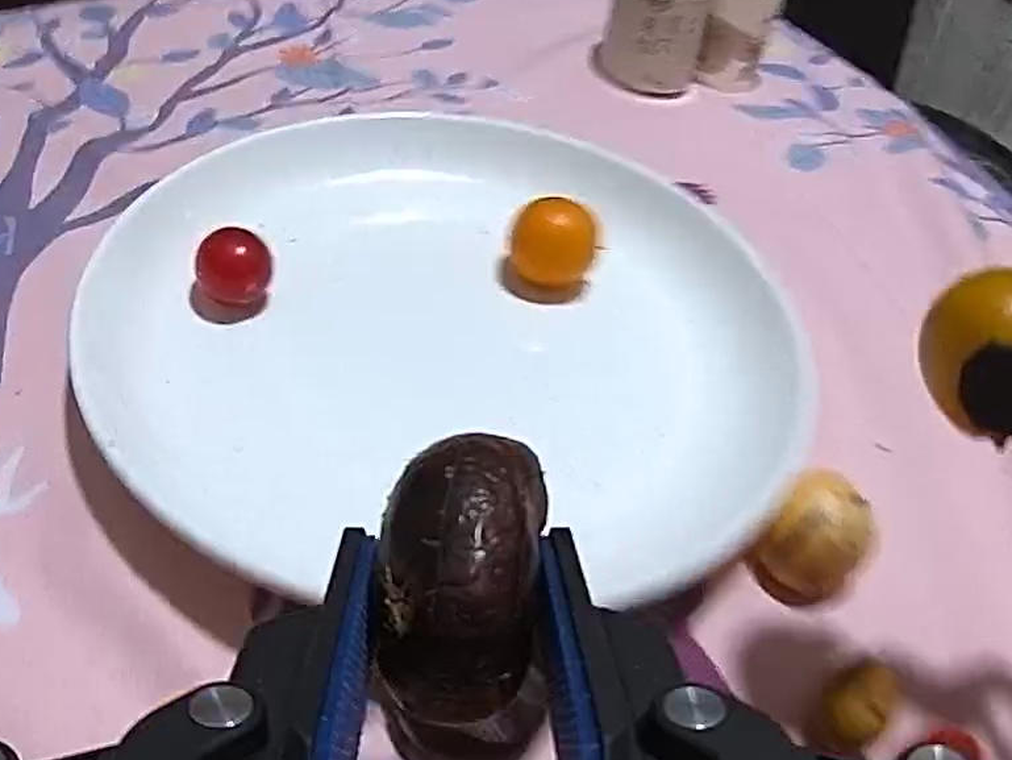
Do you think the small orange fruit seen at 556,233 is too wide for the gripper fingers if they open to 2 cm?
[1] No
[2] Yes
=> [2] Yes
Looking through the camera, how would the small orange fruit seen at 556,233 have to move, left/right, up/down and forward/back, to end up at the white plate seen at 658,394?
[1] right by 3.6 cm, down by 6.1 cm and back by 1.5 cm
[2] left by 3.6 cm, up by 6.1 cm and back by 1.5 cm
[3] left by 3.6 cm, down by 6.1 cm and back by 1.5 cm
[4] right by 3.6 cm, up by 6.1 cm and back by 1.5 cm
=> [1] right by 3.6 cm, down by 6.1 cm and back by 1.5 cm
